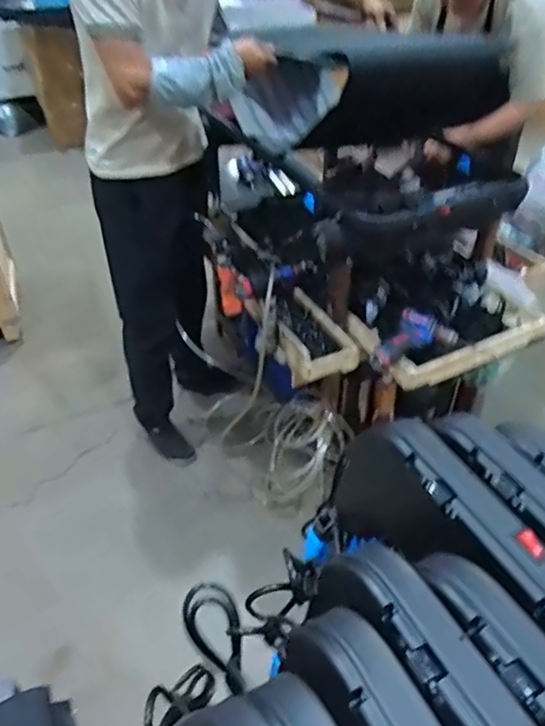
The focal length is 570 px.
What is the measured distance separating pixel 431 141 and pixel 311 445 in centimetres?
96.2

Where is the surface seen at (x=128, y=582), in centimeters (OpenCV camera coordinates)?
(-41.3, 63.3, 165.4)

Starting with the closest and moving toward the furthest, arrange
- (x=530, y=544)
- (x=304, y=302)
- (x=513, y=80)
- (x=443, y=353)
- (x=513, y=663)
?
1. (x=513, y=663)
2. (x=530, y=544)
3. (x=443, y=353)
4. (x=304, y=302)
5. (x=513, y=80)

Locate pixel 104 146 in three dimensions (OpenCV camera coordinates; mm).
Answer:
(-400, -515, 1366)

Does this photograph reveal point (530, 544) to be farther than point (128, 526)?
No

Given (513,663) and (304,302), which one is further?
(304,302)

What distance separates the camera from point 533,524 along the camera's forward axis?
49.2 cm

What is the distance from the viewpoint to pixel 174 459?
186.5cm

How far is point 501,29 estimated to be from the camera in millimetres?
1614

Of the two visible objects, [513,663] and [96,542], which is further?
[96,542]

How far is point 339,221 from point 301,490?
74.8cm

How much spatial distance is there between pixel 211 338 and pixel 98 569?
101.1 centimetres

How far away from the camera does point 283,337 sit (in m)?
1.402

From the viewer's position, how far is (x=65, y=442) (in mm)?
1923

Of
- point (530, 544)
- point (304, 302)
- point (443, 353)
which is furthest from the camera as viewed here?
point (304, 302)

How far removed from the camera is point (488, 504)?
49.6cm

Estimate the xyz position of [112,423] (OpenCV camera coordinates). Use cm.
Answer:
(-54.4, 20.4, 195.2)

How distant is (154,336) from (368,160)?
1009 millimetres

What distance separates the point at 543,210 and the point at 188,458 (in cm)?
193.8

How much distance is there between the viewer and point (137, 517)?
1.753 meters

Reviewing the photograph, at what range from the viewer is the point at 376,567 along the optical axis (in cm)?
46.7

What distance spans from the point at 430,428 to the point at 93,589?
54.62 inches

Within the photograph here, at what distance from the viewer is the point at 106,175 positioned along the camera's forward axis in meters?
1.442
